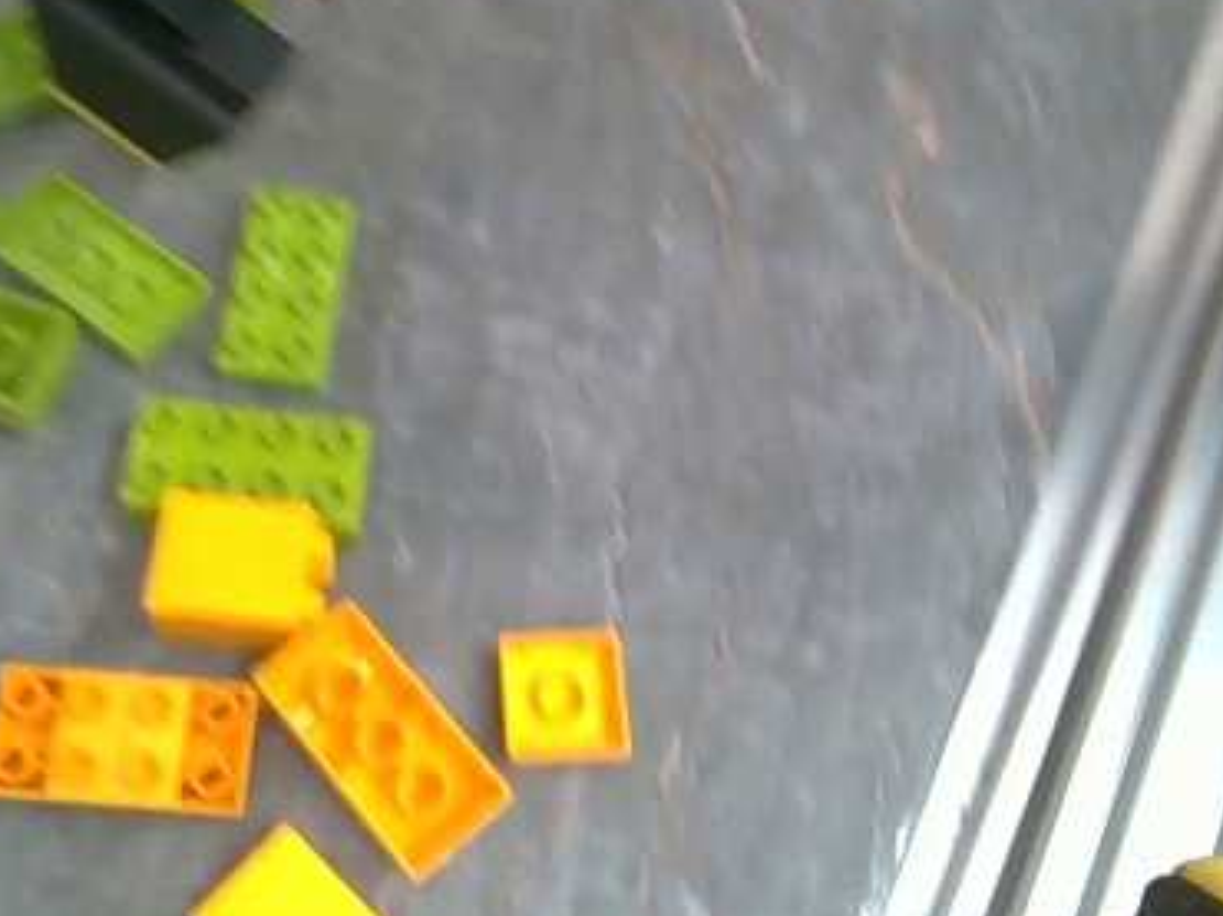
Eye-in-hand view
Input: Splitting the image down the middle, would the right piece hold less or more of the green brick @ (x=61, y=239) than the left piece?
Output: less
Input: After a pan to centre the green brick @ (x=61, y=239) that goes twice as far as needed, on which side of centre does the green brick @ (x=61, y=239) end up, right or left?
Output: right
